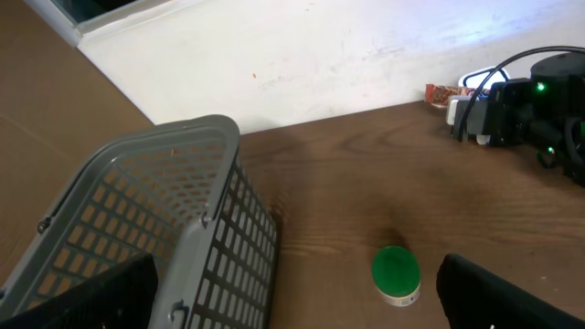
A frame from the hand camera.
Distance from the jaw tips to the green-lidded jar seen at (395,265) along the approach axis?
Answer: 241 millimeters
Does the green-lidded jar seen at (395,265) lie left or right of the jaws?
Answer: right
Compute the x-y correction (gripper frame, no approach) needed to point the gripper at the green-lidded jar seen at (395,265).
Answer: right: 142 millimeters, then down: 238 millimeters
